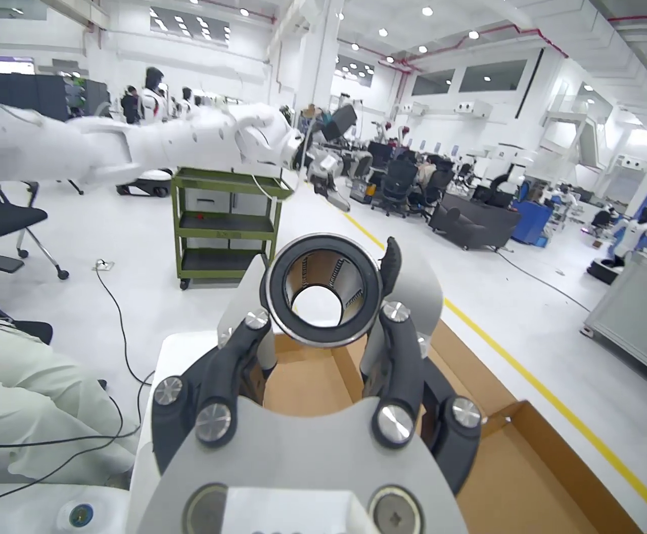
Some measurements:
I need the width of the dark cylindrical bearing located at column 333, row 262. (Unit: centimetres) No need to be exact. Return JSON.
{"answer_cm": 5}

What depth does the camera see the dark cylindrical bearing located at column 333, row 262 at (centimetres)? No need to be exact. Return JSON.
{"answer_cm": 11}

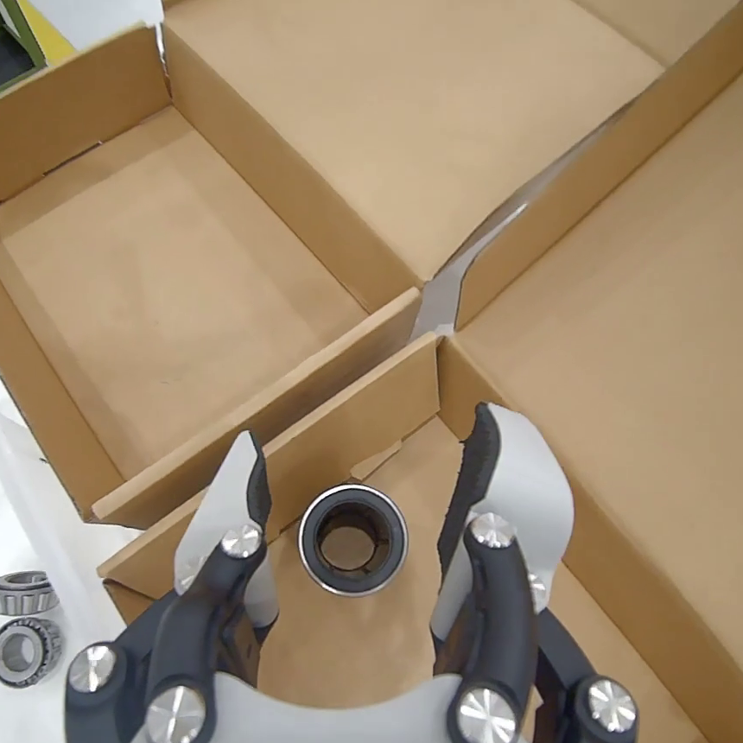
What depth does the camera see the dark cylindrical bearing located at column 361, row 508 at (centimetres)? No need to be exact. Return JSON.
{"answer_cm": 20}

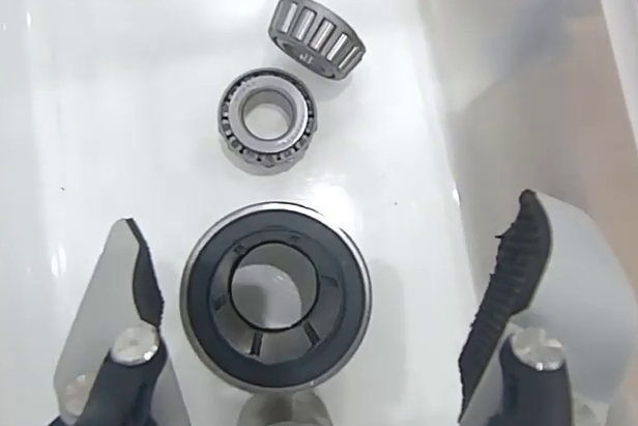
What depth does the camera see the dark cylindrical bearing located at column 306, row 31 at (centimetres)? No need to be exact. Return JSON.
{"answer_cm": 17}

